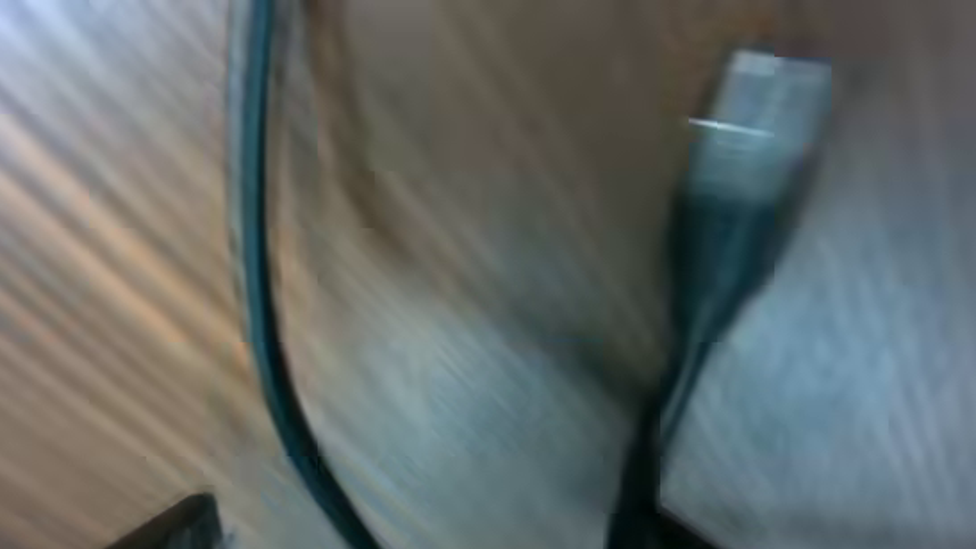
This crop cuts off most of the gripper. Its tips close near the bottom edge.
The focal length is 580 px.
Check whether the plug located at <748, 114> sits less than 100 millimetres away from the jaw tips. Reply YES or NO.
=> YES
